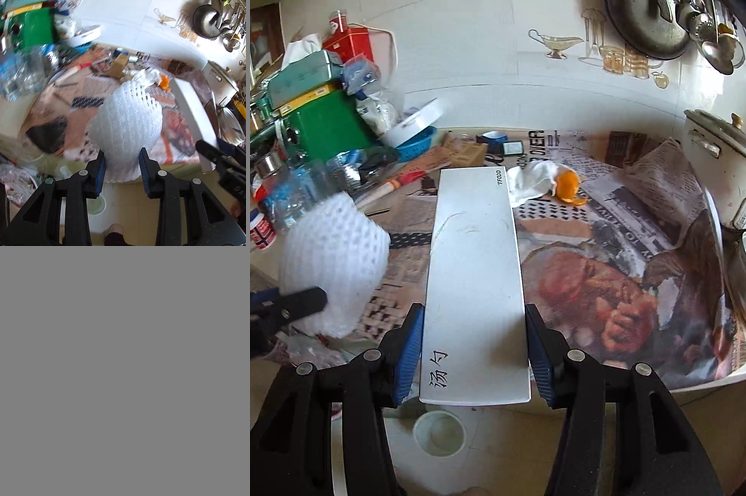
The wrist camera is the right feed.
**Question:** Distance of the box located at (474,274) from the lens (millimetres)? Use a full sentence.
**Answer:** The box located at (474,274) appears at a camera distance of 123 millimetres.

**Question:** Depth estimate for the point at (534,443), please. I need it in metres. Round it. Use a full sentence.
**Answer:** Along the camera's viewing axis, the point at (534,443) is 0.65 metres out.

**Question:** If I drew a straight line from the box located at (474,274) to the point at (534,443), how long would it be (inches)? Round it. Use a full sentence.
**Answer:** From the box located at (474,274) to the point at (534,443) it is 36 inches.

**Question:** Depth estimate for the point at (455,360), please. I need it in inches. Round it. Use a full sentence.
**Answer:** From where the picture was taken, the point at (455,360) is about 4 inches away.

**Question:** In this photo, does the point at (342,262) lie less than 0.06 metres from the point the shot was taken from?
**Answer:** No.

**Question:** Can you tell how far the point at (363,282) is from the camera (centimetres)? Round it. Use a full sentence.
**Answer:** The point at (363,282) sits 15 centimetres from the camera.

